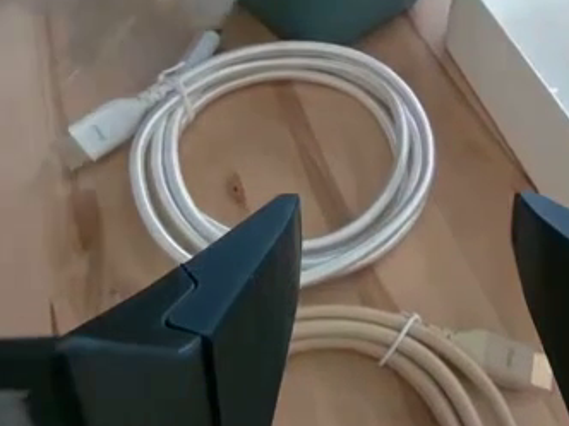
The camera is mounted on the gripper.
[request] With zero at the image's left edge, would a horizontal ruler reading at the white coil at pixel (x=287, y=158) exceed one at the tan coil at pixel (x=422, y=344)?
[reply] no
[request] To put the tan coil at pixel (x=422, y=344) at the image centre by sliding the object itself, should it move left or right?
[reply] left
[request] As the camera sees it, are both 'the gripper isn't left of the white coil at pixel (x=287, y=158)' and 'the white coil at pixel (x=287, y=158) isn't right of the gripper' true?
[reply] yes
